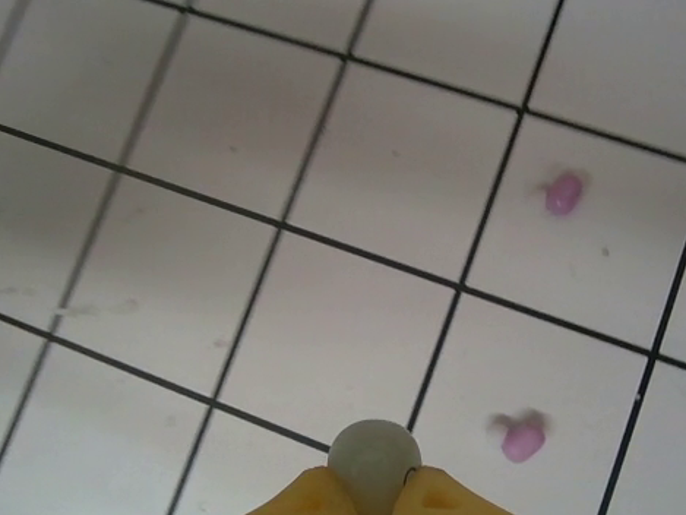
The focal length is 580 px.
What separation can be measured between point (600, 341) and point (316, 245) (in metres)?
0.15

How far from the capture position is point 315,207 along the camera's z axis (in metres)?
0.31

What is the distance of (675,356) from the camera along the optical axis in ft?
0.90

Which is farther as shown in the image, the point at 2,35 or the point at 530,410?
the point at 2,35

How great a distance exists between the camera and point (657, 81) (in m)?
0.30

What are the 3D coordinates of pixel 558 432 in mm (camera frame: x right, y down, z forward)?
(105, 85, 273)

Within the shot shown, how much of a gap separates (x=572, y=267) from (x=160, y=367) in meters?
0.22

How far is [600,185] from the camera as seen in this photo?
0.964 feet

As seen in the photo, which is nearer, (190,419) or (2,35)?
(190,419)

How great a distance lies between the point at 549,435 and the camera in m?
0.27

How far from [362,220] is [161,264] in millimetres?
111

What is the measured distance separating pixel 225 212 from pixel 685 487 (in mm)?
269

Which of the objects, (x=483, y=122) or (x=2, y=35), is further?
(x=2, y=35)

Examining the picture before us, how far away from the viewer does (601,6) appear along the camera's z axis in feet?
1.02

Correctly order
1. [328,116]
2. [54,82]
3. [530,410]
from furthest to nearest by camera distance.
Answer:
[54,82] > [328,116] > [530,410]

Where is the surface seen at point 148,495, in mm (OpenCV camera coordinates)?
(-101, 123, 294)

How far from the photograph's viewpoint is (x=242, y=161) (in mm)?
322

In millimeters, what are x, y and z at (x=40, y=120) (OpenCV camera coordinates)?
(-175, -79, 343)

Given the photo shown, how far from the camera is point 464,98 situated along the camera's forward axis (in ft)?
1.02

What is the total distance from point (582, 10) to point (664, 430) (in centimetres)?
22.2

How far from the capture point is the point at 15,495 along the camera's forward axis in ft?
0.99

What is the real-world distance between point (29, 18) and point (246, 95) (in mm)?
145

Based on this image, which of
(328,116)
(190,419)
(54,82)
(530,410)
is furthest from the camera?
(54,82)
